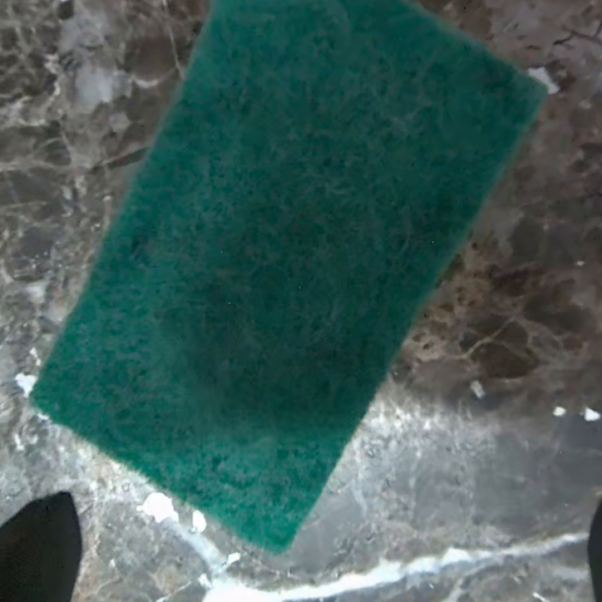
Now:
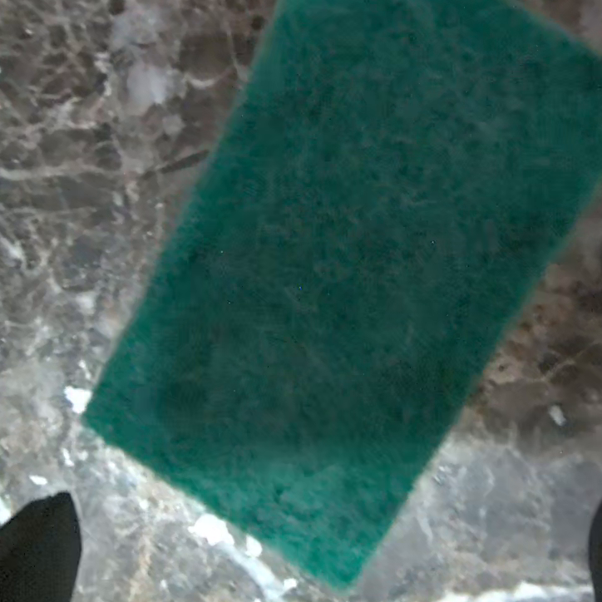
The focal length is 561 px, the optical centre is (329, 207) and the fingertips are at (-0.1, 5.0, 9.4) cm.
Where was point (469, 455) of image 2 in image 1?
[399, 429]
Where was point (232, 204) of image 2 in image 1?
[170, 194]
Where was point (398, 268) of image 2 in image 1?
[323, 251]
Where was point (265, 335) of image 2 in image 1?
[202, 315]
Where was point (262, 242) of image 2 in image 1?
[198, 228]
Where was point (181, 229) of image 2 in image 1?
[123, 217]
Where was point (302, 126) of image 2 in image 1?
[234, 122]
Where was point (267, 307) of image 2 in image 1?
[203, 289]
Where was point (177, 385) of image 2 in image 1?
[120, 364]
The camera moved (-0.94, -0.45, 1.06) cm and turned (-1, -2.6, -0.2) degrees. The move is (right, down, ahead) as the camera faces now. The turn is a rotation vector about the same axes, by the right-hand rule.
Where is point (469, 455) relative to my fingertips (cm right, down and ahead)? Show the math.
In image 1: (399, 429)
Lens distortion: small
With the camera's turn undone = (399, 429) rotated by (1, 2.6, 0.2) degrees = (424, 419)
Shift in x = 424 - 469 = -45 px
Pixels from centre = 424 - 329 = 95 px
Depth = (focal length * move right - pixels from centre * move ahead) / shift = (561 * (-0.94) - 95 * 1.06) / (-45) = (-527.34 - 100.7) / (-45) = -628.04 / (-45) = 14.0 cm
Right of the camera: about 3.5 cm
Down from the camera: about 5.8 cm
From the fingertips = (right, down, depth) - fingertips = (3.5, 5.8, 14.0) - (-0.1, 5.0, 9.4) = (3.6, 0.8, 4.6) cm
Is that point where the fingertips would close? no
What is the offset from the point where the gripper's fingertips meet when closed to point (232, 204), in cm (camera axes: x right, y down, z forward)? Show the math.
In image 1: (170, 194)
Lens distortion: small
With the camera's turn undone = (170, 194) rotated by (1, 2.6, 0.2) degrees = (197, 184)
Shift in x = 197 - 232 = -35 px
Pixels from centre = 197 - 329 = -132 px
Depth = (focal length * move right - pixels from centre * move ahead) / shift = (561 * (-0.94) - (-132) * 1.06) / (-35) = (-527.34 - (-139.92)) / (-35) = -387.42 / (-35) = 11.1 cm
Right of the camera = (x - centre x) * depth / focal length = (232 - 329) * 11.1 / 561 = -1.9 cm
Down from the camera = (y - centre y) * depth / focal length = (204 - 207) * 11.1 / 561 = -0.1 cm
From the fingertips = (right, down, depth) - fingertips = (-1.9, -0.1, 11.1) - (-0.1, 5.0, 9.4) = (-1.8, -5.1, 1.7) cm
Is that point where the fingertips would close? no
